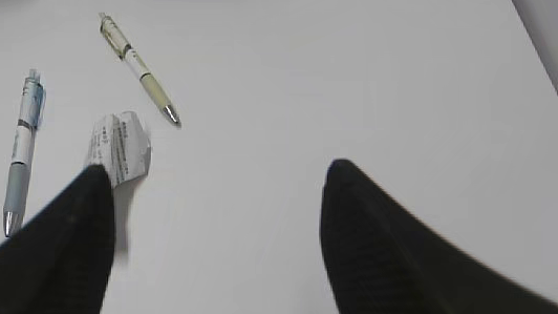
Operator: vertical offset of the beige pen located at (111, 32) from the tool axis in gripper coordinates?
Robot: 2.6 inches down
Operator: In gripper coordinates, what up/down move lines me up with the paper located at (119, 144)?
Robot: 4.3 inches down
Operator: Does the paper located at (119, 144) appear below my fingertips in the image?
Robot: no
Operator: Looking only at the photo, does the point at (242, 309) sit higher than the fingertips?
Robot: no
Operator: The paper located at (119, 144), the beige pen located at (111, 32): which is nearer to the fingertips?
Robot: paper
